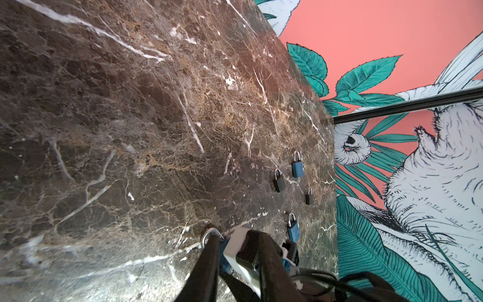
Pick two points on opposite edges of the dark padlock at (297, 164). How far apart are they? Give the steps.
Physical size ≈ 7.3 cm
Edge pixels: (296, 150), (298, 177)
Apparent size = sqrt((298 - 296)^2 + (177 - 150)^2) = 27 px
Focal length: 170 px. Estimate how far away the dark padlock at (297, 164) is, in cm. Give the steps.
Depth = focal length * physical size / apparent size = 170 * 7.3 / 27 = 46.0 cm
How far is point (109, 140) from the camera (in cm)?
17.8
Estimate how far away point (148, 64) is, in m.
0.21
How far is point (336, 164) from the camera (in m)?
0.87
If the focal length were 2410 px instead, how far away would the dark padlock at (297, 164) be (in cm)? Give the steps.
Depth = focal length * physical size / apparent size = 2410 * 7.3 / 27 = 651.6 cm
